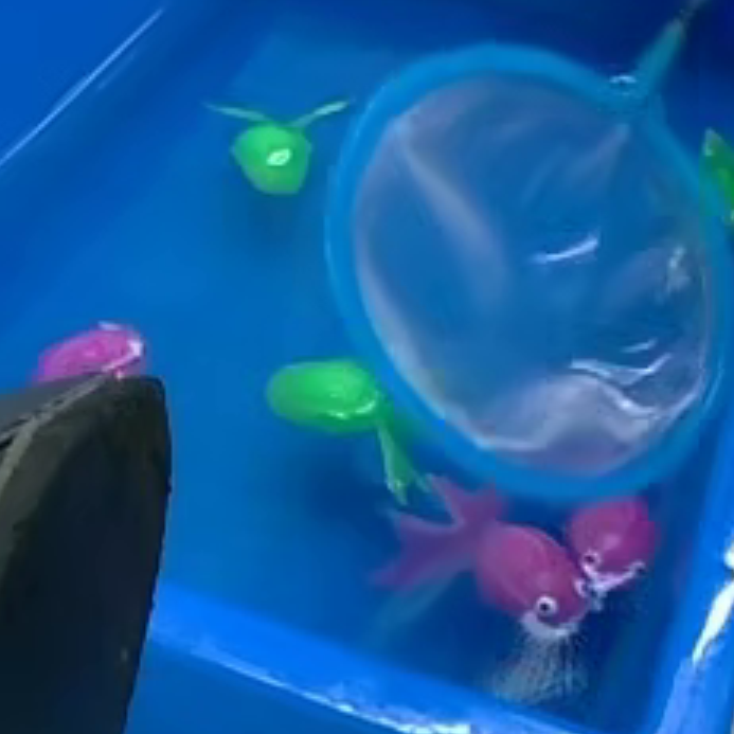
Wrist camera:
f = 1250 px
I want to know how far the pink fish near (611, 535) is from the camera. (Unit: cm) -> 21.0 centimeters
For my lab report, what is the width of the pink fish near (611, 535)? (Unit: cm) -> 1.5 centimeters
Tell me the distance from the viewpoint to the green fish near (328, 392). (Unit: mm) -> 210 millimeters
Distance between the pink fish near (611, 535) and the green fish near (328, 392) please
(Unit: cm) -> 5.3 centimeters
